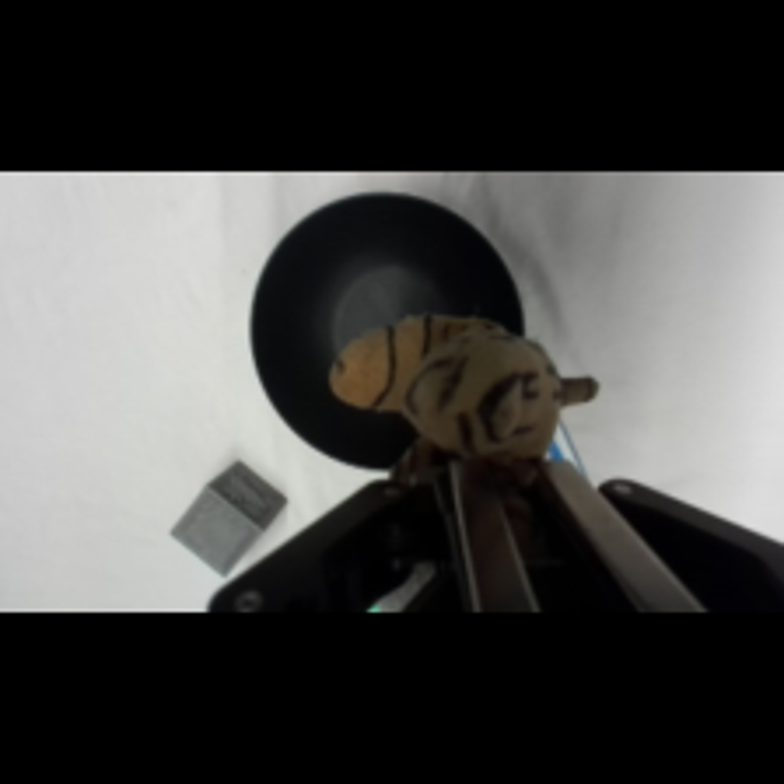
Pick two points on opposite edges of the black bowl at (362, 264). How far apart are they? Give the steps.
Actual size ≈ 16.7 cm
Edges: (282, 412), (462, 221)
Size in pixels = sqrt((462 - 282)^2 + (412 - 221)^2) = 262 px
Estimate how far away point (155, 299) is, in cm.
34.3
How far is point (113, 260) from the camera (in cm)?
34.2
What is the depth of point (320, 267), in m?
0.297
